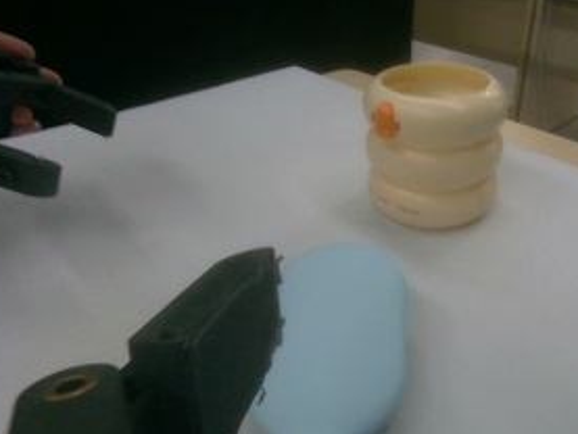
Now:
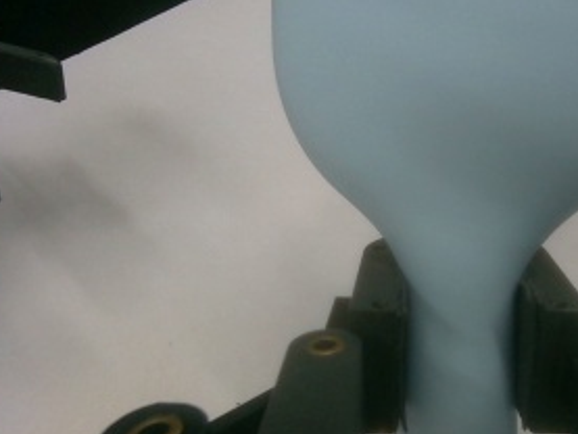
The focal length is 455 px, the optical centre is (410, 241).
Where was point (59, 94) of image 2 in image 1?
[109, 132]
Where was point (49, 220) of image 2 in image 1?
[68, 224]
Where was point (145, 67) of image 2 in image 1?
[172, 131]
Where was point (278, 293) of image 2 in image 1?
hidden
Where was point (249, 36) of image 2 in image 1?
[260, 119]
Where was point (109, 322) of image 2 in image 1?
[98, 297]
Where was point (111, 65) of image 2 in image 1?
[146, 126]
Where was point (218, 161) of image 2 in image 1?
[214, 199]
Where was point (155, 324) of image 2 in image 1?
[135, 302]
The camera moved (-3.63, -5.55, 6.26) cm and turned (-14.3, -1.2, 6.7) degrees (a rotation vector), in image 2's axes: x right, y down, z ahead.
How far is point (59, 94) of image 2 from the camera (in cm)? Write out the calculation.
In image 1: (109, 132)
Lens distortion: small
Corrected for the turn = (109, 132) rotated by (14.3, 1.2, -6.7) degrees = (79, 44)
Disparity in y = 44 - 94 = -50 px
Pixels from centre = 44 - 241 = -197 px
Depth = (focal length * move down - pixels from centre * move ahead) / disparity = (455 * (-5.55) - (-197) * 6.26) / (-50) = (-2525.25 - (-1233.22)) / (-50) = -1292.03 / (-50) = 25.8 cm
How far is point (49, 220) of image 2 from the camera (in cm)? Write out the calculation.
In image 1: (68, 224)
Lens distortion: small
Corrected for the turn = (68, 224) rotated by (14.3, 1.2, -6.7) degrees = (66, 149)
Disparity in y = 149 - 220 = -71 px
Pixels from centre = 149 - 241 = -92 px
Depth = (focal length * move down - pixels from centre * move ahead) / disparity = (455 * (-5.55) - (-92) * 6.26) / (-71) = (-2525.25 - (-575.92)) / (-71) = -1949.33 / (-71) = 27.5 cm
